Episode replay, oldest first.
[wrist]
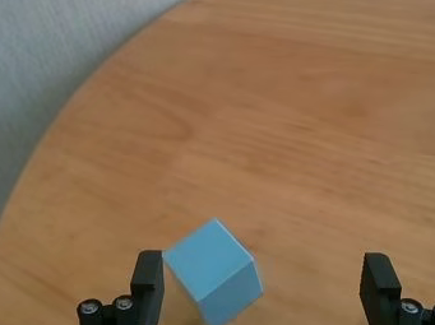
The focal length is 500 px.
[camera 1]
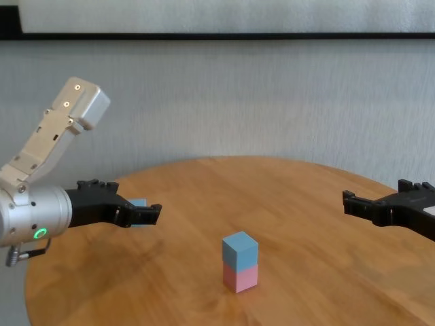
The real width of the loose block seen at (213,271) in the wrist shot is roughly 0.030 m.
